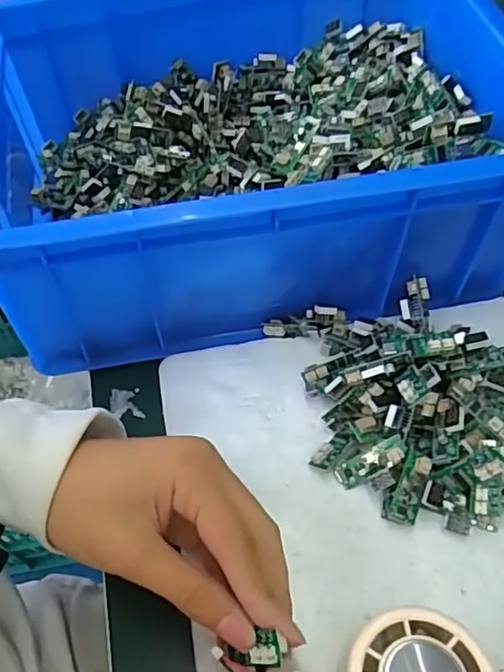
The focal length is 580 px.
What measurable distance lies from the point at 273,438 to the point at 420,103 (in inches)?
9.69

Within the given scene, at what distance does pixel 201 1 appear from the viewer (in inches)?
17.77

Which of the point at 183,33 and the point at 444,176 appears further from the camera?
the point at 183,33

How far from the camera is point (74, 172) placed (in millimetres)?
444

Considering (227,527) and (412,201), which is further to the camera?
(412,201)

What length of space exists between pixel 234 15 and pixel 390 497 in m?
0.373

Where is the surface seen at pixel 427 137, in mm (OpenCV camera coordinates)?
(103, -117, 373)

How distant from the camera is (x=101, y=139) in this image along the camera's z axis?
0.433m

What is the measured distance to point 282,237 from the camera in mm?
323

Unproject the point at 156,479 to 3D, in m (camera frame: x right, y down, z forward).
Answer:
(-0.043, 0.064, 0.246)

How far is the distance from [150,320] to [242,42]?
25.0cm

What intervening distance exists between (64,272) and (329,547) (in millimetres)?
207

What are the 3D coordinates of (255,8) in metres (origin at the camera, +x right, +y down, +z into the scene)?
(-0.001, -0.244, 0.463)

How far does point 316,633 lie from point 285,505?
0.067 meters

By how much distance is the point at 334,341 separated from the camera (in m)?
0.373

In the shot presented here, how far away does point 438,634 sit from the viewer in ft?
0.743

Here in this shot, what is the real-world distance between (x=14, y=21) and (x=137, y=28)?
90 millimetres

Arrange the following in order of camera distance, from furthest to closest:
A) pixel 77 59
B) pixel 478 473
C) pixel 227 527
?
pixel 77 59 > pixel 478 473 > pixel 227 527

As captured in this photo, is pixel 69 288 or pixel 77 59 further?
pixel 77 59

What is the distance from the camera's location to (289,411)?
351 millimetres

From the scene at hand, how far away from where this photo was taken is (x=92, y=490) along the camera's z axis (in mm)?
247

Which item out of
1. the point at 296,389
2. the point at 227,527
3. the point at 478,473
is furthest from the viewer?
the point at 296,389

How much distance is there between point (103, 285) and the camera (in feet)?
1.089
